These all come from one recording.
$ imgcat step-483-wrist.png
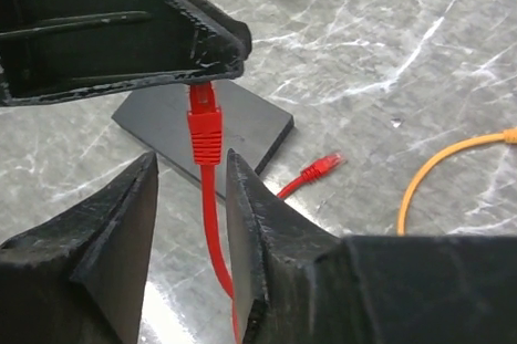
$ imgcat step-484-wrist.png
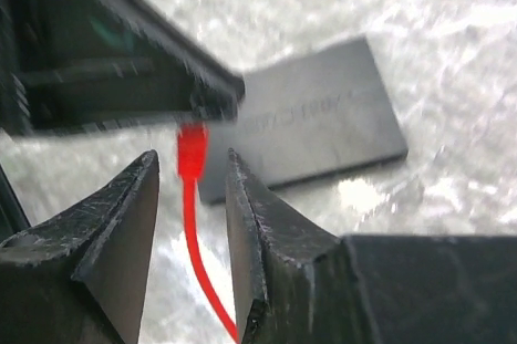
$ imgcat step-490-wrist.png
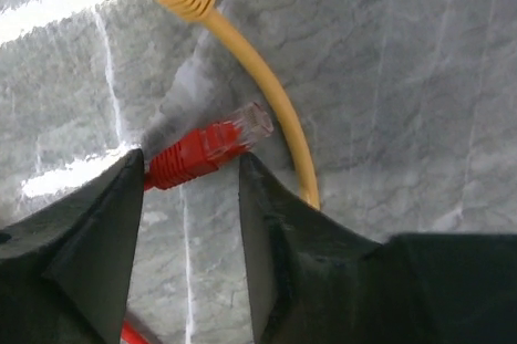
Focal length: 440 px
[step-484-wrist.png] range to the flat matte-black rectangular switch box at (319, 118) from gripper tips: 20.9 cm
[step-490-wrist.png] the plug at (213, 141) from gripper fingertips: 2.0 cm
